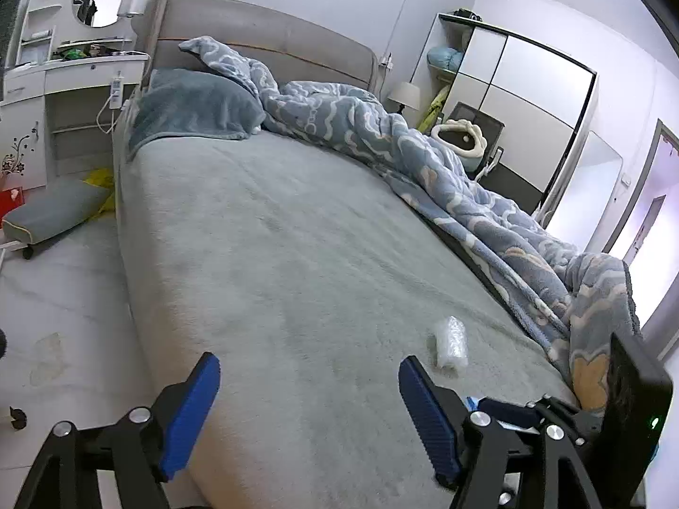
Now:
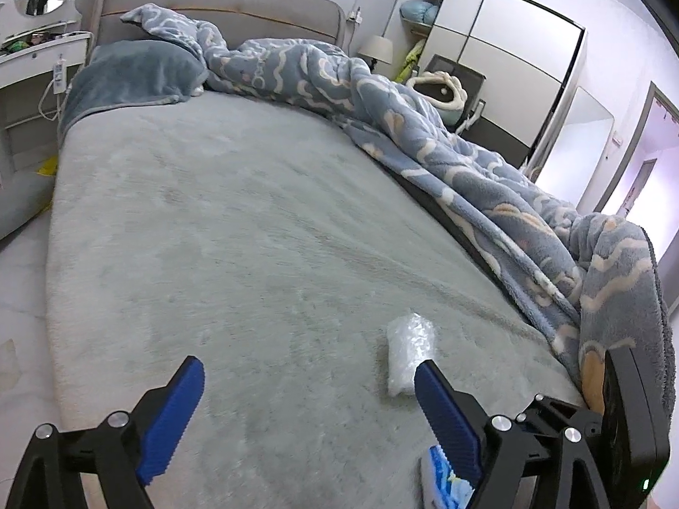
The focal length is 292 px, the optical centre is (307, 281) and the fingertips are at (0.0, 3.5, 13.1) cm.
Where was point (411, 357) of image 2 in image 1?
[452, 342]
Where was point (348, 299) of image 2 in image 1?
[404, 308]
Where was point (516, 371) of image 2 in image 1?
[518, 367]
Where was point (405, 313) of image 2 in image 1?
[445, 317]
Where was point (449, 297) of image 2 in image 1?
[471, 313]
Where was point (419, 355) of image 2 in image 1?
[456, 342]
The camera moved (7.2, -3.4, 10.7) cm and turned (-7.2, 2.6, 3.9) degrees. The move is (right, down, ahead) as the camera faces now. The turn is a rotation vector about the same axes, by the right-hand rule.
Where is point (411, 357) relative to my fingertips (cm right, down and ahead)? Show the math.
Same point in image 1: (452, 342)
Lens distortion: large, but it mostly cancels out here
With the camera's turn undone = (452, 342) rotated by (7.2, -2.6, -3.9) degrees = (436, 295)
Parallax in y = 295 - 357 = -62 px
Pixels from centre = 295 - 281 = 14 px
Depth = (focal length * move down - pixels from centre * move ahead) / parallax = (292 * (-3.4) - 14 * 10.7) / (-62) = (-992.8 - 149.8) / (-62) = -1142.6 / (-62) = 18.4 cm
Right of the camera ~ 7.0 cm
Down from the camera ~ 5.1 cm
From the fingertips = (right, down, depth) - fingertips = (7.0, 5.1, 18.4) - (0.0, 3.5, 13.1) = (7.0, 1.6, 5.3) cm
Would the fingertips close on that exact spot? no
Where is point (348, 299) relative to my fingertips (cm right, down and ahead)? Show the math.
Same point in image 1: (404, 308)
Lens distortion: too large to triangulate
Depth by eye ~ 24.8 cm
Right of the camera = (x - centre x) * depth / focal length = (348 - 307) * 24.8 / 292 = 3.5 cm
Down from the camera = (y - centre y) * depth / focal length = (299 - 281) * 24.8 / 292 = 1.5 cm
From the fingertips = (right, down, depth) - fingertips = (3.5, 1.5, 24.8) - (0.0, 3.5, 13.1) = (3.5, -2.0, 11.7) cm
Would the fingertips close on that exact spot? no
